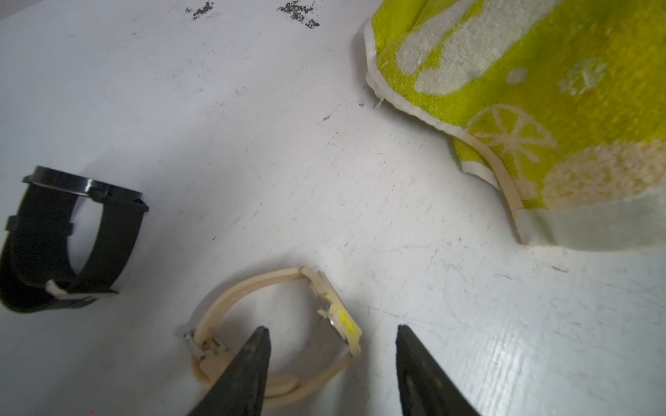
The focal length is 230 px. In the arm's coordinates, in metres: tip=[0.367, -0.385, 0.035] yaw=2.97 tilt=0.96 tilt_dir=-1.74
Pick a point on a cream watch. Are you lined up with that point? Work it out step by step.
Cream watch: pixel (333, 313)
Going straight down, the gripper lands at: (331, 335)
Offset right in the image: about 0.001 m
Offset up in the image: about 0.006 m
Image right, in the arm's axes = (cos(yaw), sin(yaw)) = (cos(2.97), sin(2.97)) = (-0.985, 0.171)
Image up, in the arm's axes = (-sin(yaw), cos(yaw)) = (-0.171, -0.985)
Move = offset right * image right + offset up * image up = 0.001 * (-0.985, 0.171) + 0.006 * (-0.171, -0.985) = (-0.002, -0.006) m
Goal = tip + move = (0.367, -0.385) + (-0.002, -0.006) = (0.365, -0.391) m
Length of the move = sqrt((-0.002)^2 + (-0.006)^2) = 0.006 m
Lined up (within 0.02 m)? 0.006 < 0.02, so yes
